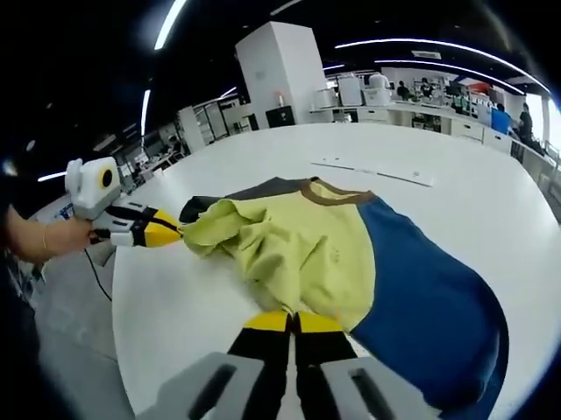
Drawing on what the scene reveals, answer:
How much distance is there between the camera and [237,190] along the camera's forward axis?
42.9 centimetres

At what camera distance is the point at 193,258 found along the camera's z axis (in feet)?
0.855

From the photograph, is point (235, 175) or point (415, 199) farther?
point (235, 175)

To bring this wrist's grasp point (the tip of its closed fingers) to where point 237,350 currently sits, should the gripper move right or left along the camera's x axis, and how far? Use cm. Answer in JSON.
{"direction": "left", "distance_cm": 3.3}

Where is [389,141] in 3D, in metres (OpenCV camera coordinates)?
(0.326, -0.275, 0.493)

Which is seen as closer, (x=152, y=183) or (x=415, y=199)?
(x=415, y=199)

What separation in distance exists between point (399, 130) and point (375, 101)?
5.349 ft

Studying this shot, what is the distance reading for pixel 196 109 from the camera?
4748 millimetres

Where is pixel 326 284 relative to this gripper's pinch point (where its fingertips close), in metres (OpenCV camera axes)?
(0.024, 0.001, 0.041)

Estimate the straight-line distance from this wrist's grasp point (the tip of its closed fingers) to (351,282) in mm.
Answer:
62

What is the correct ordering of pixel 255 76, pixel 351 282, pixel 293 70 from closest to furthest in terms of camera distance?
pixel 351 282 < pixel 293 70 < pixel 255 76

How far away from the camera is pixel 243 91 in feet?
9.000

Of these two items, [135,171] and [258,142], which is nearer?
[258,142]

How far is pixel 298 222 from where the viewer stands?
26.2cm

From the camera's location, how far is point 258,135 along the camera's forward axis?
1118mm

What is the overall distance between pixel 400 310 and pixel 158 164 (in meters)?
5.558

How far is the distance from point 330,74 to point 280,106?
3.747 metres

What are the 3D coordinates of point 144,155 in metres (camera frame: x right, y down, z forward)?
(-4.629, -2.257, 4.240)

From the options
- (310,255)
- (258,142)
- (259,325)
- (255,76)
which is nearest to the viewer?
(259,325)

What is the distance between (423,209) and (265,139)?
866 mm

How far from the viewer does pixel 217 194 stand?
0.446 metres

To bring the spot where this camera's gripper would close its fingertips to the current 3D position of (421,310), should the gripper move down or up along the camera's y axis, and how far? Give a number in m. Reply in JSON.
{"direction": "down", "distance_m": 0.021}

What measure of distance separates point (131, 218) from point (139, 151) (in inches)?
254.94

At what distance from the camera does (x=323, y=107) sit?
2143 millimetres

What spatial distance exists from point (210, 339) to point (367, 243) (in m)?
0.202

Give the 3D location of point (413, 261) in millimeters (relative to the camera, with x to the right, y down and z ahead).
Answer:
(134, 38, 166)

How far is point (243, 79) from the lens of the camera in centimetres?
251.2
